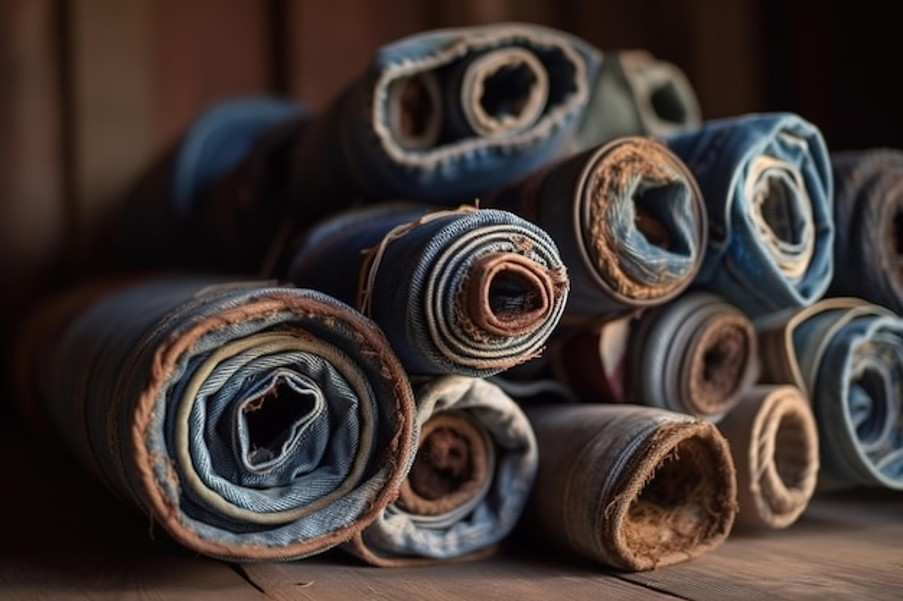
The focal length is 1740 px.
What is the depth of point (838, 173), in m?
1.060
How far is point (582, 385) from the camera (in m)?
1.006
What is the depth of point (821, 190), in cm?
102.0
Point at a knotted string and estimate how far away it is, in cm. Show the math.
Pixel: (382, 245)
Opposite edges: (355, 296), (478, 199)
Size in pixels = √((478 - 355)² + (296 - 199)²) = 157 px
Physical size ≈ 7.9 cm
Depth = focal length × physical size / size in pixels = 1740 × 7.9 / 157 = 87.6 cm
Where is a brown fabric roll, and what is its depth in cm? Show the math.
Pixel: (631, 484)
Opposite edges: (540, 467), (736, 505)
Size in pixels = √((736 - 540)² + (505 - 467)²) = 200 px
Physical size ≈ 10.4 cm
Depth = focal length × physical size / size in pixels = 1740 × 10.4 / 200 = 90.5 cm
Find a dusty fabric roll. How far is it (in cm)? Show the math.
Pixel: (227, 411)
Opposite edges: (22, 348), (408, 466)
Size in pixels = √((408 - 22)² + (466 - 348)²) = 404 px
Physical size ≈ 19.4 cm
Depth = focal length × physical size / size in pixels = 1740 × 19.4 / 404 = 83.6 cm
